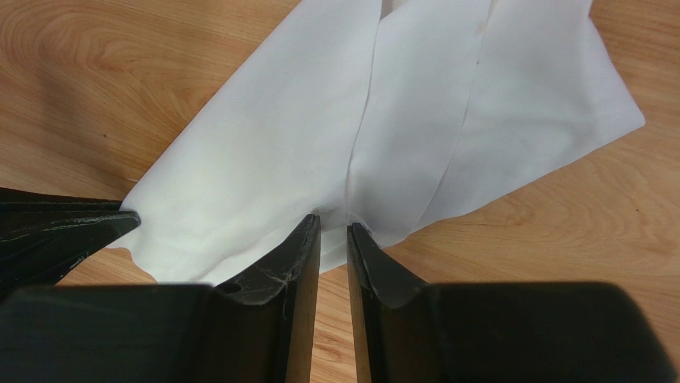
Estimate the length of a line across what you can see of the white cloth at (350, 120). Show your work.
Real span ≈ 20.3 cm
Edge pixels: (137, 211), (588, 19)
Apparent span = √((588 − 137)² + (211 − 19)²) = 490 px
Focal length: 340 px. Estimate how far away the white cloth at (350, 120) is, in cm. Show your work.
Depth = focal length × real span ÷ apparent span = 340 × 20.3 ÷ 490 = 14.1 cm
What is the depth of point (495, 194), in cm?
13.3
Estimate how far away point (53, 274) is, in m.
0.159
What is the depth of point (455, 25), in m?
0.116
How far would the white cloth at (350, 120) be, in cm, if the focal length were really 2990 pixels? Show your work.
Depth = focal length × real span ÷ apparent span = 2990 × 20.3 ÷ 490 = 123.9 cm
